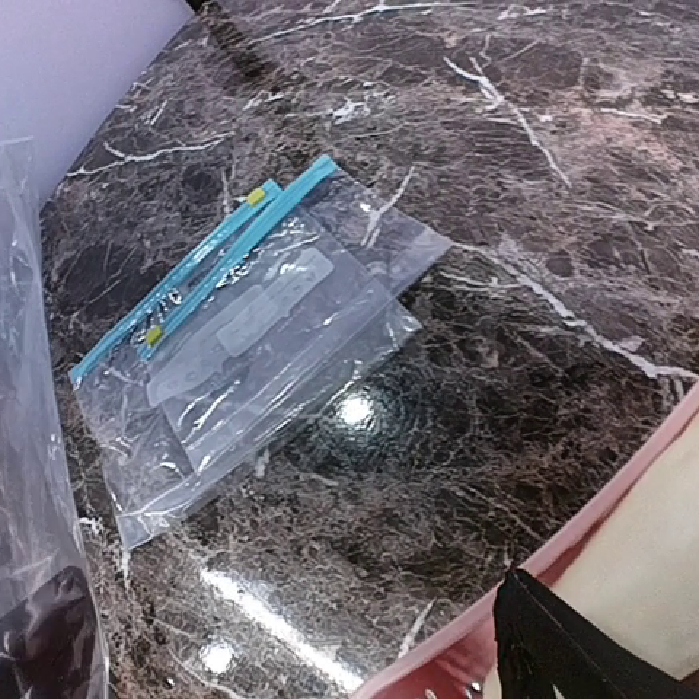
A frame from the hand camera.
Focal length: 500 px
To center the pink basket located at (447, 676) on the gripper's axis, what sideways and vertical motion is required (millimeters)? Right by 67 millimetres / down by 120 millimetres
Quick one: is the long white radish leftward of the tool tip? No
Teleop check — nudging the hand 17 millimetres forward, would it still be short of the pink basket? Yes
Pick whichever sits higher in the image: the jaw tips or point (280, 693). The jaw tips
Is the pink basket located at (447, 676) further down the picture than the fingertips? Yes
